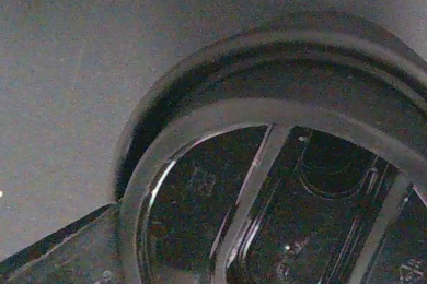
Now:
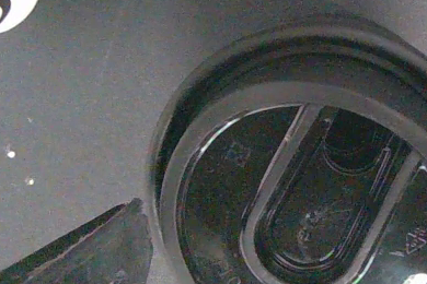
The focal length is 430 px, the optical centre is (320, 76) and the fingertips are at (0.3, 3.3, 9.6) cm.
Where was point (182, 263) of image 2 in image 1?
out of view
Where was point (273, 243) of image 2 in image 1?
[248, 277]
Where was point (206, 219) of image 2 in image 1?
[170, 253]
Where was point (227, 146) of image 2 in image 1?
[189, 174]
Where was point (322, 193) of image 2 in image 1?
[301, 222]
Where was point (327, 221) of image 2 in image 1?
[309, 252]
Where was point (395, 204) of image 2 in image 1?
[385, 233]
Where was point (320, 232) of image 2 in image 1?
[301, 265]
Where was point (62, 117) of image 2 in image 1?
[32, 124]
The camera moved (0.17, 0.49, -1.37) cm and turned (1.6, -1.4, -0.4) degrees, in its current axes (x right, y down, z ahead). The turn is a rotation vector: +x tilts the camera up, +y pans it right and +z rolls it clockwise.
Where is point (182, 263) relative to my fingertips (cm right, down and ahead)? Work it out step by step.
In image 1: out of view, so can't triangulate
Estimated depth ~ 9.6 cm
Right of the camera = (x - centre x) * depth / focal length = (182 - 320) * 9.6 / 430 = -3.1 cm
Down from the camera = (y - centre y) * depth / focal length = (263 - 76) * 9.6 / 430 = 4.2 cm
From the fingertips = (right, down, depth) - fingertips = (-3.1, 4.2, 9.6) - (0.3, 3.3, 9.6) = (-3.4, 0.9, 0.0) cm
Would closing now pinch that exact spot? maybe
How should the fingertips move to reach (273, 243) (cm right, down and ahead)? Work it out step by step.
In image 1: (248, 277)
Lens distortion: small
Corrected for the turn = (248, 277) rotated by (-1.6, 1.4, 0.4) degrees = (256, 291)
Shift in y = 291 - 243 = 48 px
Pixels from centre = 291 - 76 = 215 px
Depth = (focal length * move down - pixels from centre * move ahead) / shift = (430 * 0.49 - 215 * (-1.37)) / 48 = (210.7 - (-294.55)) / 48 = 505.25 / 48 = 10.5 cm
Right of the camera = (x - centre x) * depth / focal length = (273 - 320) * 10.5 / 430 = -1.1 cm
Down from the camera = (y - centre y) * depth / focal length = (243 - 76) * 10.5 / 430 = 4.1 cm
From the fingertips = (right, down, depth) - fingertips = (-1.1, 4.1, 10.5) - (0.3, 3.3, 9.6) = (-1.4, 0.8, 0.9) cm
Would closing now pinch that exact spot? maybe
